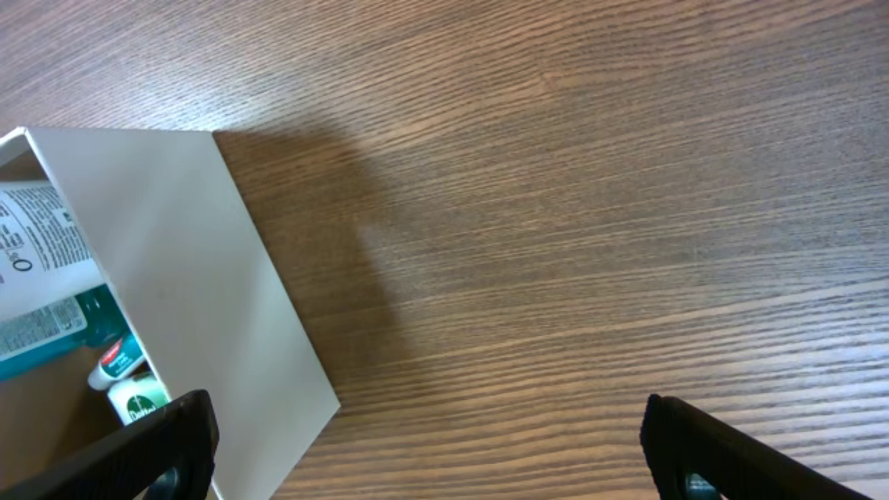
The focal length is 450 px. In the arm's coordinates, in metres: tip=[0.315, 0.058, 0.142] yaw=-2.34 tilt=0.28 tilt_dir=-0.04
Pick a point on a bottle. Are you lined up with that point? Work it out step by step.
Bottle: at (81, 320)
Where the gripper would land: (496, 252)
Offset right in the image ≈ -0.234 m
Offset up in the image ≈ -0.041 m
Image right, in the arm's axes = (cos(yaw), sin(yaw)) = (cos(-2.34), sin(-2.34)) = (-0.696, -0.718)
Image up, in the arm's axes = (-sin(yaw), cos(yaw)) = (0.718, -0.696)
Move = offset right × image right + offset up × image up = -0.234 × (-0.696, -0.718) + (-0.041) × (0.718, -0.696) = (0.133, 0.197) m
Target = tip + move = (0.315, 0.058) + (0.133, 0.197) = (0.448, 0.255) m
Distance to move = √(0.133² + 0.197²) = 0.238 m
Lined up (within 0.02 m)? 0.238 ≥ 0.02, so no
